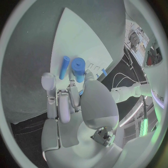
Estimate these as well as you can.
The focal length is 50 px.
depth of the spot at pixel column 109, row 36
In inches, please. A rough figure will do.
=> Approx. 4 in.
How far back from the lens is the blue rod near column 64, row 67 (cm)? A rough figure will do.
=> Approx. 9 cm.
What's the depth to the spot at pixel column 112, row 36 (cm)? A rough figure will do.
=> Approx. 11 cm.
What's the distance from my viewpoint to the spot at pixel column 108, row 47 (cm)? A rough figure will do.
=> Approx. 15 cm.
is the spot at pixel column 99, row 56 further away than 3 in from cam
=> Yes.
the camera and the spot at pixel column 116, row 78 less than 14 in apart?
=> No.
